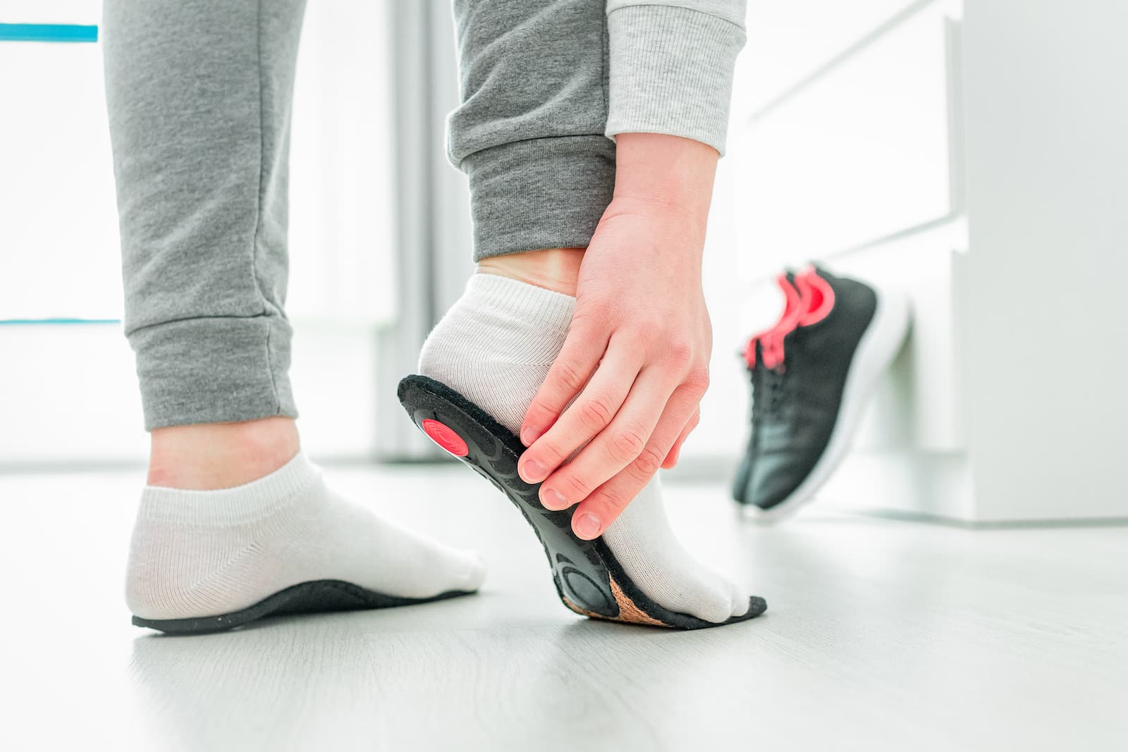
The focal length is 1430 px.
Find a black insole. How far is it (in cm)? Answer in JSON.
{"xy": [553, 528], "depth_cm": 78.4}
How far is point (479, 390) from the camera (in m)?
0.783
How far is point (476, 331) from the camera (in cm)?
79.9
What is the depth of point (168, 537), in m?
0.847
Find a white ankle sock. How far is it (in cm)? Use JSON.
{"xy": [274, 548], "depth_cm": 86.9}
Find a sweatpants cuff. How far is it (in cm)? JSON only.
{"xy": [214, 370], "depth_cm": 83.7}
